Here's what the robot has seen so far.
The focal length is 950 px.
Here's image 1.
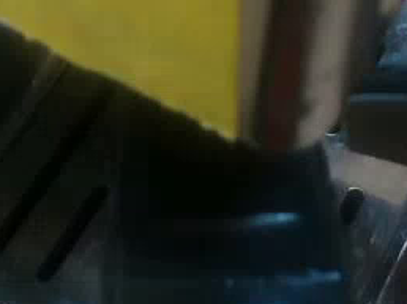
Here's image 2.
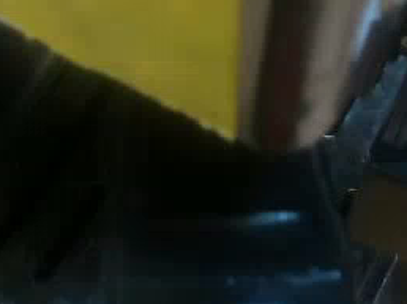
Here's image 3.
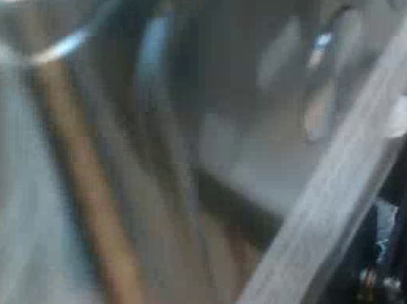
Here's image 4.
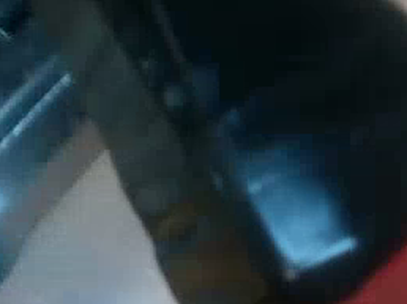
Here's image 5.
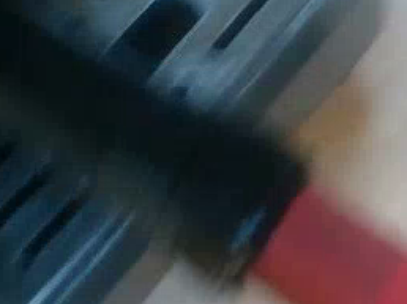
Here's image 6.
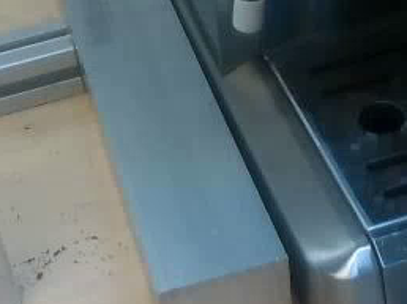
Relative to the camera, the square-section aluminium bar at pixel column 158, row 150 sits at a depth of 40.6 centimetres.
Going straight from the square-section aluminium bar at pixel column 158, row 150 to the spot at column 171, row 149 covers 0.5 centimetres.
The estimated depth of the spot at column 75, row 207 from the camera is 45.9 centimetres.
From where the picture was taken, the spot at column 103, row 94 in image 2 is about 28.9 centimetres away.
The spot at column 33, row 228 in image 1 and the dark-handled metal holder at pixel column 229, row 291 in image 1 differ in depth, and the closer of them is the dark-handled metal holder at pixel column 229, row 291 in image 1.
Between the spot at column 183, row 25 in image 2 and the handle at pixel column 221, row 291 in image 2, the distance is 3.6 centimetres.
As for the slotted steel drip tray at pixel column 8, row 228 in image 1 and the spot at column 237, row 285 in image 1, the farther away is the slotted steel drip tray at pixel column 8, row 228 in image 1.
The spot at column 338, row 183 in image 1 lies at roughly 27.3 centimetres from the camera.
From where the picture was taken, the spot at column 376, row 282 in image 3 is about 21.2 centimetres away.
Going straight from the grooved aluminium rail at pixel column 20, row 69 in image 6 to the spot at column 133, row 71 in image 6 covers 8.1 centimetres.
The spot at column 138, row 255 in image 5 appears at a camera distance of 32.2 centimetres.
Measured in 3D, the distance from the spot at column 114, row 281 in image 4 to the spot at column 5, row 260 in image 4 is 3.5 centimetres.
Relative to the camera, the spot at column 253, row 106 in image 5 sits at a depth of 35.8 centimetres.
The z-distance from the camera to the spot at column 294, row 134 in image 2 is 7.5 centimetres.
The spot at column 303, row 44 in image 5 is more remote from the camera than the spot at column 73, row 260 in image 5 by 6.2 centimetres.
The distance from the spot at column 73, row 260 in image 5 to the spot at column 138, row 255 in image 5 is 2.3 centimetres.
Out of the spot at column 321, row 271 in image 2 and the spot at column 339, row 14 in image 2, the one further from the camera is the spot at column 321, row 271 in image 2.
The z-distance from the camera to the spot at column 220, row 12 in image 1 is 6.6 centimetres.
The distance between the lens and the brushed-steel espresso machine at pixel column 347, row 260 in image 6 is 34.9 centimetres.
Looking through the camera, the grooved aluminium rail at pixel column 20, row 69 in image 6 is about 49.7 centimetres away.
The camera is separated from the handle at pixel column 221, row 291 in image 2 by 9.5 centimetres.
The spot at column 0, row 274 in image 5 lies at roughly 30.5 centimetres from the camera.
